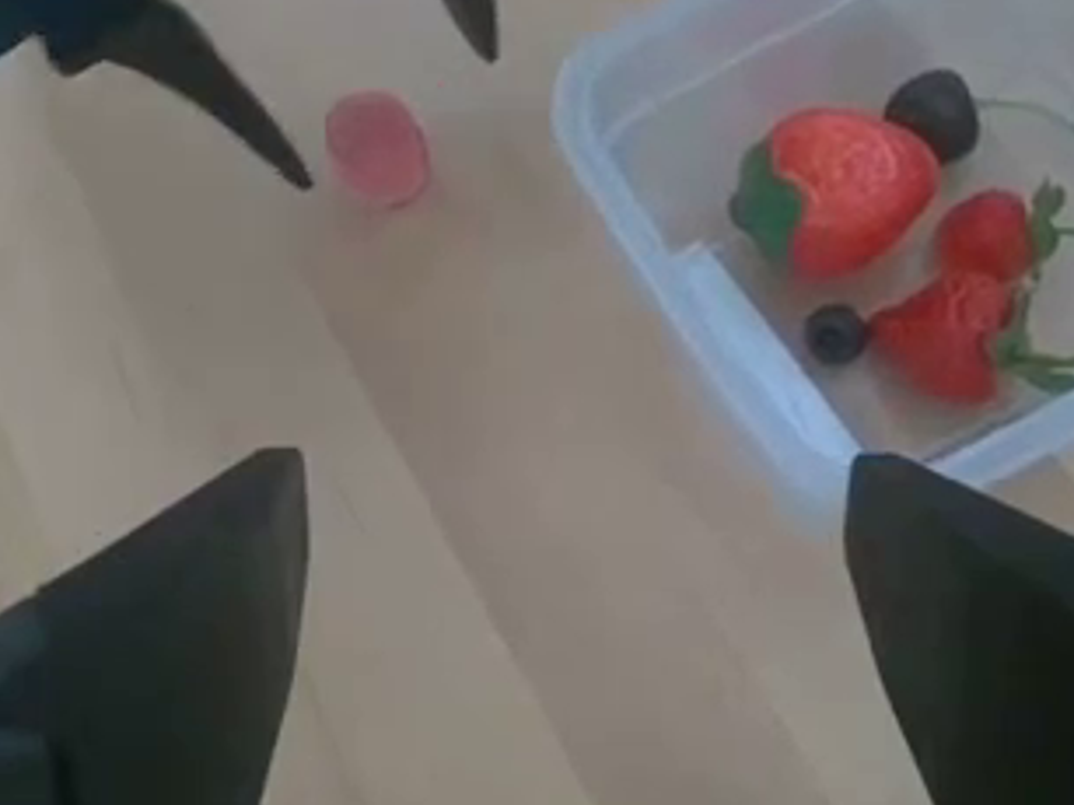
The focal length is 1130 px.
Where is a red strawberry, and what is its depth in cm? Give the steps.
Pixel: (949, 337)
Opposite edges: (952, 400), (1016, 292)
Size in the image = √((1016 − 952)² + (400 − 292)²) = 126 px
True size ≈ 3.2 cm
Depth = focal length × true size ÷ size in the image = 1130 × 3.2 ÷ 126 = 28.7 cm
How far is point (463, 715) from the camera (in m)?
0.277
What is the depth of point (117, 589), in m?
0.073
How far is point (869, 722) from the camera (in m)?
0.266
